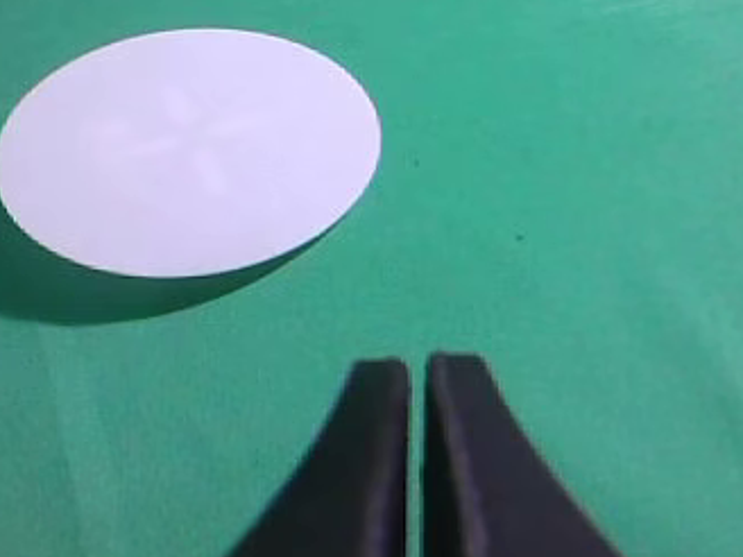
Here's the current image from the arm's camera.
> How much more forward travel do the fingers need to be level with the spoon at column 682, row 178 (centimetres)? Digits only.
Not in this picture
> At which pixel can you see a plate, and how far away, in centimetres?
column 186, row 150, 34.4 cm
